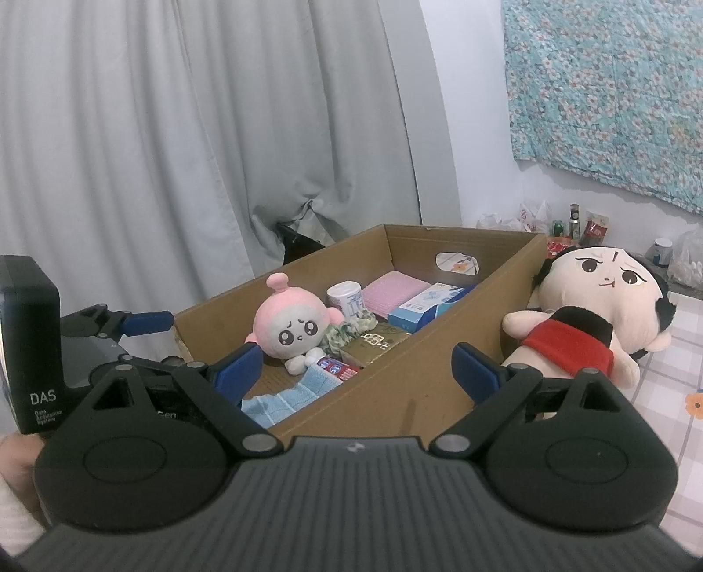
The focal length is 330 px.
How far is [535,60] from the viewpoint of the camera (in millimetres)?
1107

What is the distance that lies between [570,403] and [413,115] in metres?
1.44

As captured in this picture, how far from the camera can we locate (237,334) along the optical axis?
1.428 feet

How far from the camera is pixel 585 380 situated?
8.0 cm

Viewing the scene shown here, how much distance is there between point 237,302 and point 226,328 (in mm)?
40

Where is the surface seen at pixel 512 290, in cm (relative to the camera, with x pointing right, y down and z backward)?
(16.3, 0.7, -31.4)

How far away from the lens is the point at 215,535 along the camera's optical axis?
3.9 cm

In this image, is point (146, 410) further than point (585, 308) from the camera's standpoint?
No

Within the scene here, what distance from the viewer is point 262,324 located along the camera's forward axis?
407 millimetres

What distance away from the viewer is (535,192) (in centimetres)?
144.7

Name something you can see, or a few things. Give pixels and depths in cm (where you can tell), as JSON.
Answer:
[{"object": "pink plush", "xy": [290, 326], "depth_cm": 40.5}, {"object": "red scarf", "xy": [567, 347], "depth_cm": 23.9}, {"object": "box", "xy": [396, 392]}]

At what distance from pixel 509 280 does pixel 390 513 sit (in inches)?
12.01

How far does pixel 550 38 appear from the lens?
98.8 cm

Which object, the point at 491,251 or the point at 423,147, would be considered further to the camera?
the point at 423,147

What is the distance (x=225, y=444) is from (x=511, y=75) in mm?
1778

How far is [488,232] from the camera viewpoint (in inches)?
17.72

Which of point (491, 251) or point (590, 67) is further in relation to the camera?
point (590, 67)

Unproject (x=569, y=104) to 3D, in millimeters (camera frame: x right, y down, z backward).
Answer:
(976, -810, -1095)
